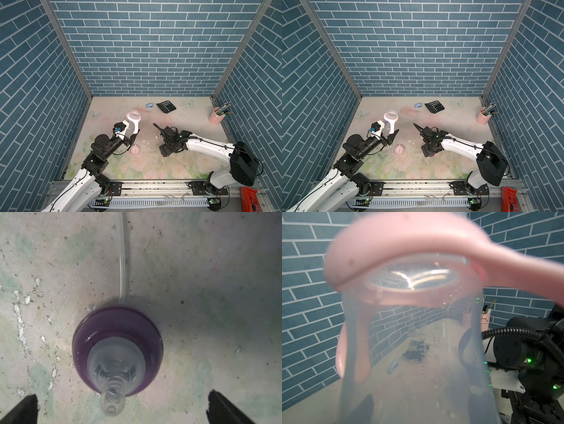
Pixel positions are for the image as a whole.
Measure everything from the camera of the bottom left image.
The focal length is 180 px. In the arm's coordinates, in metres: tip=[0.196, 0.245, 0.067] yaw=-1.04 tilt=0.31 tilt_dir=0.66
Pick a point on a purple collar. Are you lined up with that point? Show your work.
Purple collar: pixel (117, 328)
Going straight down, the gripper lands at: (120, 378)
Gap right in the image ≈ -0.003 m
Gap up in the image ≈ 0.026 m
Image right, in the arm's axes = (cos(yaw), sin(yaw)) = (cos(-1.04), sin(-1.04)) = (0.506, -0.862)
Image up, in the arm's axes = (-sin(yaw), cos(yaw)) = (0.862, 0.506)
Move = gap right · image right + gap up · image up = -0.003 · (0.506, -0.862) + 0.026 · (0.862, 0.506) = (0.021, 0.016) m
Target = tip + move = (0.196, 0.245) + (0.021, 0.016) = (0.217, 0.261) m
Length of the move = √(0.021² + 0.016²) = 0.026 m
Lined up (within 0.02 m)? 0.026 ≥ 0.02, so no
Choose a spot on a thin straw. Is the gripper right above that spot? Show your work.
Thin straw: pixel (121, 239)
Going straight down, the gripper lands at: (120, 378)
Gap right in the image ≈ -0.002 m
Gap up in the image ≈ 0.082 m
Image right, in the arm's axes = (cos(yaw), sin(yaw)) = (cos(-1.04), sin(-1.04)) = (0.506, -0.862)
Image up, in the arm's axes = (-sin(yaw), cos(yaw)) = (0.862, 0.506)
Move = gap right · image right + gap up · image up = -0.002 · (0.506, -0.862) + 0.082 · (0.862, 0.506) = (0.070, 0.043) m
Target = tip + move = (0.196, 0.245) + (0.070, 0.043) = (0.266, 0.288) m
Length of the move = √(0.070² + 0.043²) = 0.082 m
Lined up (within 0.02 m)? 0.082 ≥ 0.02, so no
